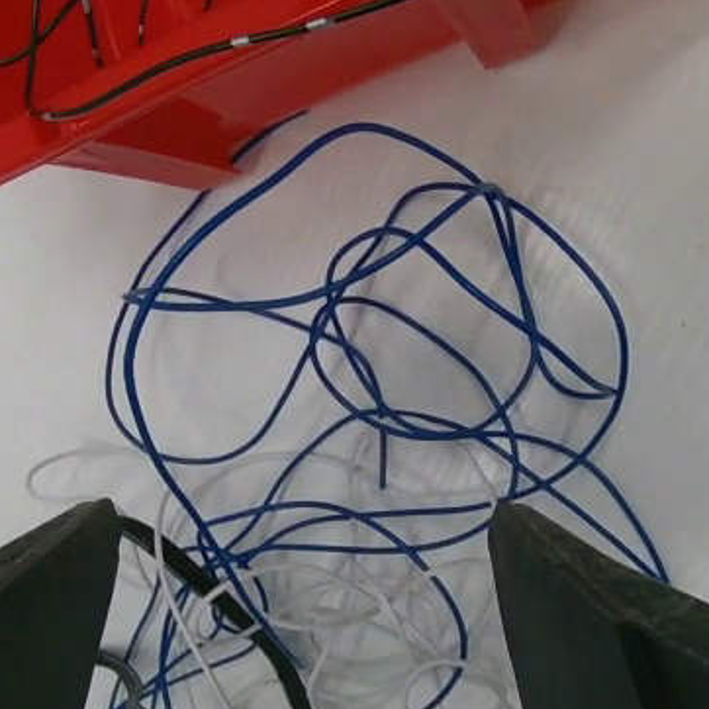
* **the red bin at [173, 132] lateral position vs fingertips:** 0.034 m left
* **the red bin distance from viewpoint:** 0.193 m
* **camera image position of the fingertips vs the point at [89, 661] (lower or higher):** higher
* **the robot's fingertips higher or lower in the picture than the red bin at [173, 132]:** lower
